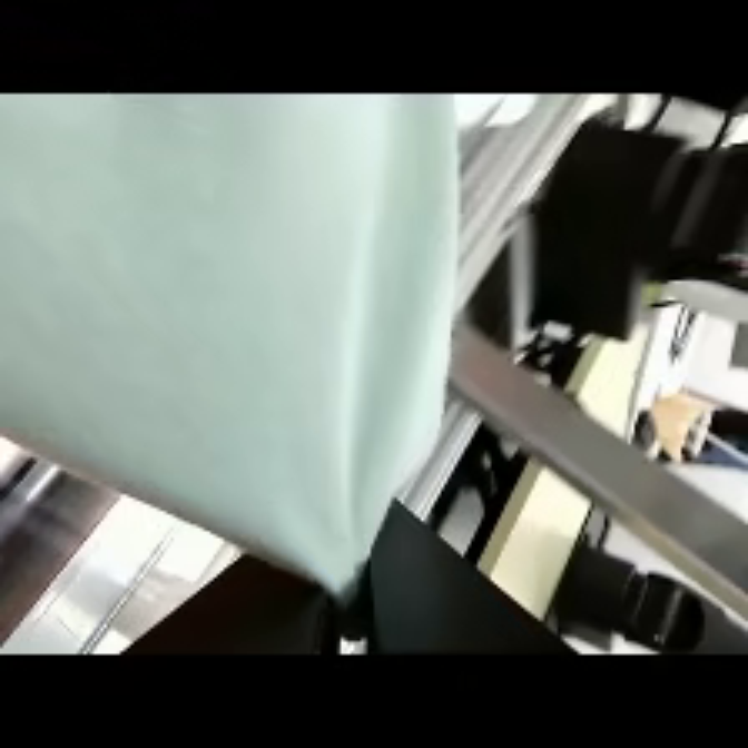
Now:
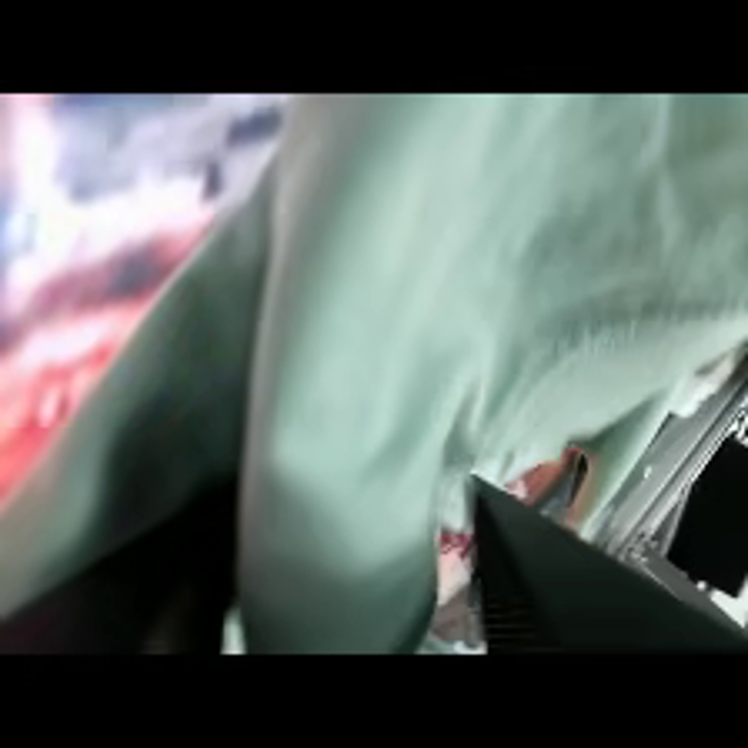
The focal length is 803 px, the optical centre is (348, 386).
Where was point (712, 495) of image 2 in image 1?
[560, 220]
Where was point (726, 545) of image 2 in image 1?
[594, 283]
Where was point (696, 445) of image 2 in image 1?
[521, 157]
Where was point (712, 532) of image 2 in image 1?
[573, 270]
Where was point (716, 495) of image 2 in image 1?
[564, 219]
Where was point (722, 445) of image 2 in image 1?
[564, 145]
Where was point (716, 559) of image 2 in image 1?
[589, 303]
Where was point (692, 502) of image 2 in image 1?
[537, 237]
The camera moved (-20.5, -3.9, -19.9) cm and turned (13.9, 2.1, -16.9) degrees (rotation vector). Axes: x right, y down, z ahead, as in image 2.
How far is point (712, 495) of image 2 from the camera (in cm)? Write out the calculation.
Match in image 1: (560, 220)
Lens distortion: small
Corrected for the turn = (560, 220) rotated by (-13.9, -2.1, 16.9) degrees = (537, 478)
Disparity in x = 537 - 712 = -175 px
Pixels from centre = 537 - 348 = 189 px
Depth = (focal length * move right - pixels from centre * move ahead) / disparity = (803 * (-20.5) - 189 * (-19.9)) / (-175) = (-16461.5 - (-3761.1)) / (-175) = -12700.4 / (-175) = 72.6 cm
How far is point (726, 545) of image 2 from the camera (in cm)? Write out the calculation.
Match in image 1: (594, 283)
Lens distortion: small
Corrected for the turn = (594, 283) rotated by (-13.9, -2.1, 16.9) degrees = (555, 548)
Disparity in x = 555 - 726 = -171 px
Pixels from centre = 555 - 348 = 207 px
Depth = (focal length * move right - pixels from centre * move ahead) / disparity = (803 * (-20.5) - 207 * (-19.9)) / (-171) = (-16461.5 - (-4119.3)) / (-171) = -12342.2 / (-171) = 72.2 cm
